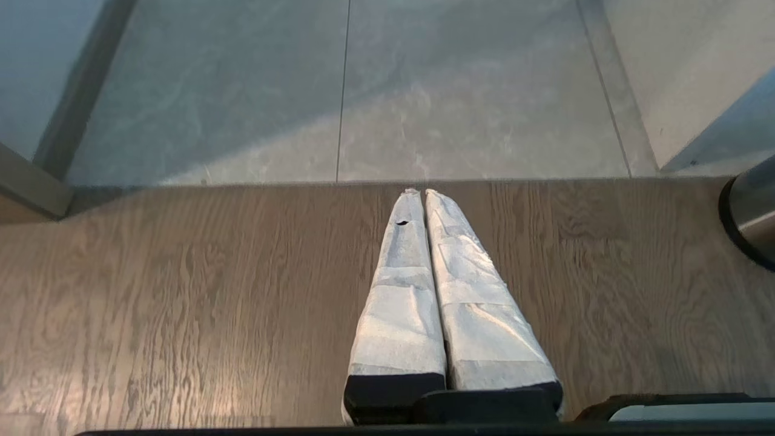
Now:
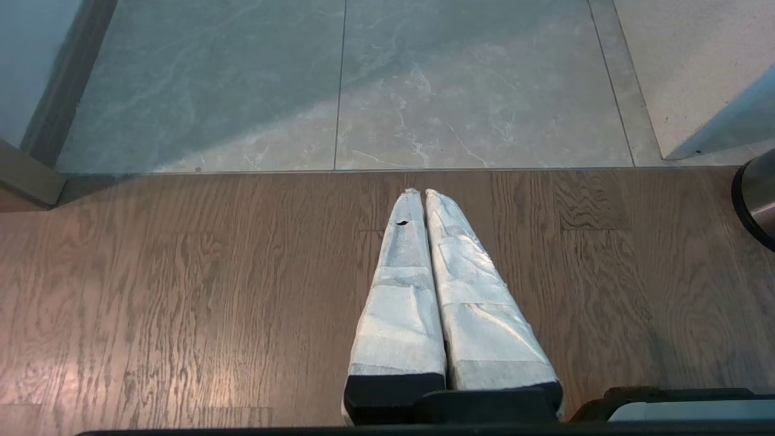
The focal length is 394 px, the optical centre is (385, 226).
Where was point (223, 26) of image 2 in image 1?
[229, 44]
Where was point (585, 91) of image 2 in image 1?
[581, 104]
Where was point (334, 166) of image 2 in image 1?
[336, 177]
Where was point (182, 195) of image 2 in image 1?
[188, 206]
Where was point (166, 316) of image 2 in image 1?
[170, 325]
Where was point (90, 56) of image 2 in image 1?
[101, 73]
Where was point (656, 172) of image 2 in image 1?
[652, 182]
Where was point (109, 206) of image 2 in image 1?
[116, 218]
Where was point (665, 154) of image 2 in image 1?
[660, 165]
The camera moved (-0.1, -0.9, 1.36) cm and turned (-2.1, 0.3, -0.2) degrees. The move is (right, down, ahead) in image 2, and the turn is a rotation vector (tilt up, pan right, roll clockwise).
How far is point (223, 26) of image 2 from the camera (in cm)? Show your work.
Same point in image 1: (229, 44)
Lens distortion: small
With the camera's turn undone = (229, 44) rotated by (2.1, -0.3, 0.2) degrees = (224, 25)
Parallax in x = 224 - 223 = 1 px, too small to triangulate
Depth ≈ 100.4 cm
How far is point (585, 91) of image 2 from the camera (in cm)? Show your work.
Same point in image 1: (581, 104)
Lens distortion: small
With the camera's turn undone = (581, 104) rotated by (2.1, -0.3, 0.2) degrees = (581, 89)
Parallax in x = 581 - 585 = -4 px, too small to triangulate
Depth ≈ 88.6 cm
